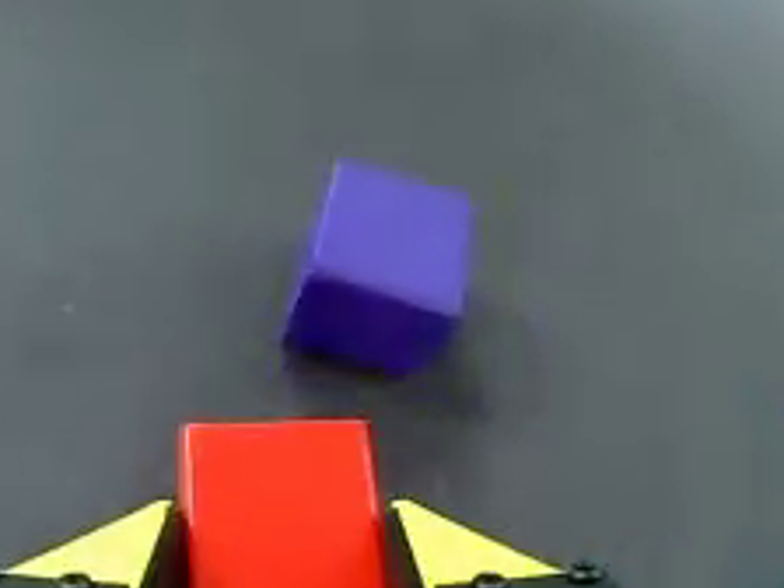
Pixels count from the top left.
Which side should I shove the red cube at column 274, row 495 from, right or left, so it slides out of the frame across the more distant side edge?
left
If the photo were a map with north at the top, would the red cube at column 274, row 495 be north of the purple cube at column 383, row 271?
no
